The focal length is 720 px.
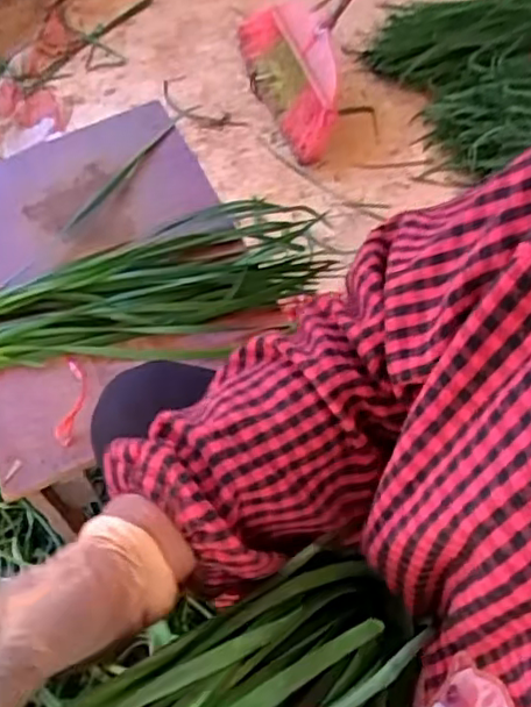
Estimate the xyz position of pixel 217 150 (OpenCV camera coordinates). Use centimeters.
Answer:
(-8.7, -34.9, 130.0)

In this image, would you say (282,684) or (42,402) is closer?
(282,684)

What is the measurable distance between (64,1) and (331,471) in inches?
57.88

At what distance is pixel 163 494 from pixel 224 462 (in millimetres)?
33

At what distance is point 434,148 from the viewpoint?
1.227 m

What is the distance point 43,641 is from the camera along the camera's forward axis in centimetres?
25.9

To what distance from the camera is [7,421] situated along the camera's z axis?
669 mm

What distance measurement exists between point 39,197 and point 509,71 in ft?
2.692

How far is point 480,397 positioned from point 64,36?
57.14 inches

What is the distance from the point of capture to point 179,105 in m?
1.355

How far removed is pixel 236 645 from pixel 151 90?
51.05 inches

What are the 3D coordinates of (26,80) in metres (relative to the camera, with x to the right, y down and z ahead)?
(-0.458, -0.514, 1.416)

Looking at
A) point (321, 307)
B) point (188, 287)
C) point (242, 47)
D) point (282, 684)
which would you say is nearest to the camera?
point (282, 684)

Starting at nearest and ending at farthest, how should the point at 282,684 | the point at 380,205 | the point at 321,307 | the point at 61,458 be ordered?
the point at 282,684
the point at 321,307
the point at 61,458
the point at 380,205

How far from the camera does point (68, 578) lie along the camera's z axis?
0.287 m

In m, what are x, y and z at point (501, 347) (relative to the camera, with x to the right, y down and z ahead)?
(0.090, -0.001, 0.281)

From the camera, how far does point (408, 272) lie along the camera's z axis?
353 mm

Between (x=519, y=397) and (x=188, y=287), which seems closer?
(x=519, y=397)

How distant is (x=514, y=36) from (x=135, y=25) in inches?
27.79

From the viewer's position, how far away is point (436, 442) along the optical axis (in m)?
0.307

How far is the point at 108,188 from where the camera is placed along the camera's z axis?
2.722 feet

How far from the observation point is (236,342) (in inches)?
27.90

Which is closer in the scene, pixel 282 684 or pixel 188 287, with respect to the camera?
pixel 282 684
